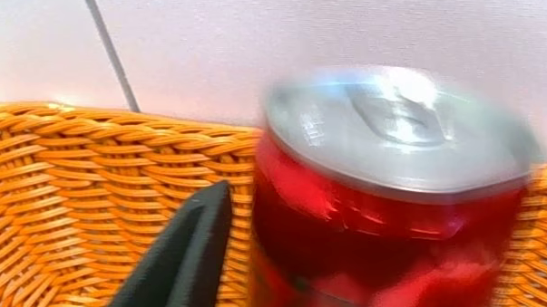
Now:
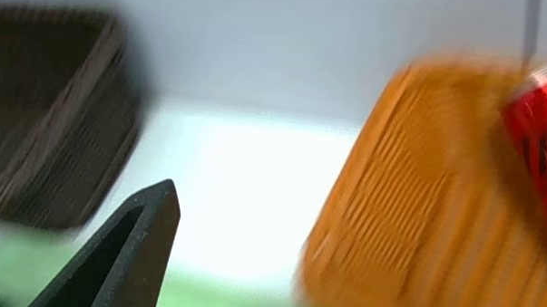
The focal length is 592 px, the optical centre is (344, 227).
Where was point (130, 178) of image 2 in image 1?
out of view
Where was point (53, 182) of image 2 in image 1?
out of view
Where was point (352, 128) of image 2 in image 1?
out of view
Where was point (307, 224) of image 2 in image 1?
out of view
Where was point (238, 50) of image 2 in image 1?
out of view
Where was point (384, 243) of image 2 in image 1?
out of view
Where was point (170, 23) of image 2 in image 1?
out of view
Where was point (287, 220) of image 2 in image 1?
out of view
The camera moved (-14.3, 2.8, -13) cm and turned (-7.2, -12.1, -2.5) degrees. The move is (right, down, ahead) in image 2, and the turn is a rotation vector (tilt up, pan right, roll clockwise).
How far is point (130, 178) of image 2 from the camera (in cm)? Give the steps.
In image 1: out of view, so can't triangulate
Estimated depth: about 51.2 cm
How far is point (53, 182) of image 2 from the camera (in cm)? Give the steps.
In image 1: out of view, so can't triangulate
Estimated depth: about 42.9 cm
